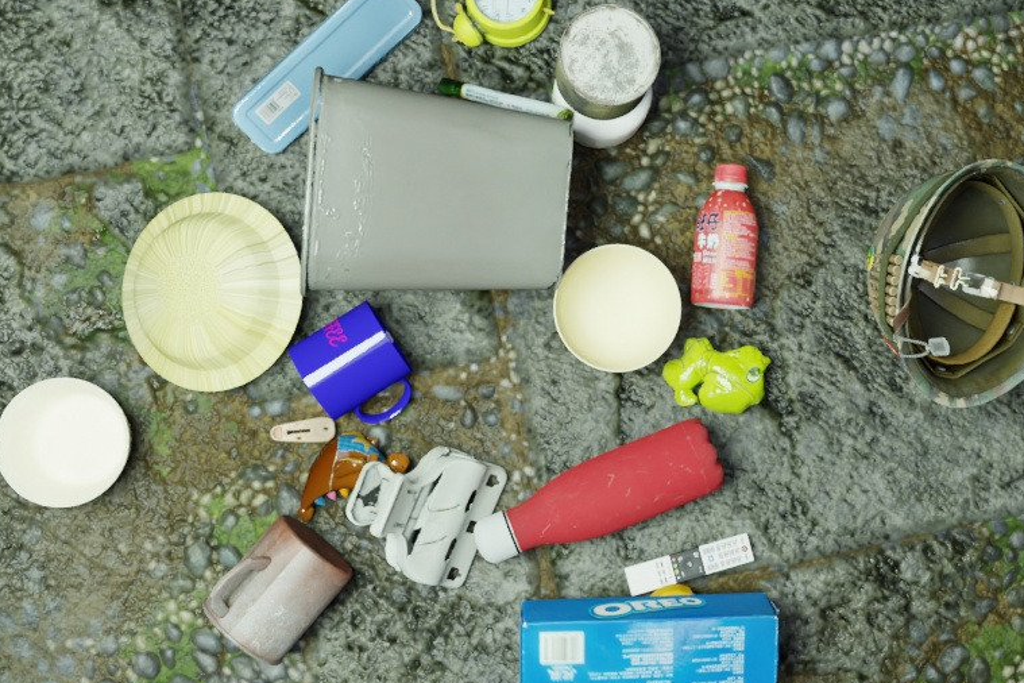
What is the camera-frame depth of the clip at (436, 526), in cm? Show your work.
Edges: (349, 498), (476, 553)
True size across the line of sight ≈ 12.8 cm
Apparent size = √((476 - 349)² + (553 - 498)²) = 138 px
Focal length ≈ 1240 px
Distance from the camera = focal length × true size / apparent size = 1240 × 12.8 / 138 = 115.0 cm
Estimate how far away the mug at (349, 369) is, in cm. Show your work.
Edges: (327, 323), (387, 420)
True size across the line of sight ≈ 10.6 cm
Apparent size = √((387 - 327)² + (420 - 323)²) = 114 px
Distance from the camera = focal length × true size / apparent size = 1240 × 10.6 / 114 = 115.3 cm
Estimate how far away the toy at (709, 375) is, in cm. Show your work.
Edges: (662, 370), (764, 388)
True size across the line of sight ≈ 10.1 cm
Apparent size = √((764 - 662)² + (388 - 370)²) = 104 px
Distance from the camera = focal length × true size / apparent size = 1240 × 10.1 / 104 = 120.4 cm
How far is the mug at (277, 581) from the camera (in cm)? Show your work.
Edges: (323, 538), (231, 641)
True size across the line of sight ≈ 12.4 cm
Apparent size = √((323 - 231)² + (641 - 538)²) = 138 px
Distance from the camera = focal length × true size / apparent size = 1240 × 12.4 / 138 = 111.4 cm
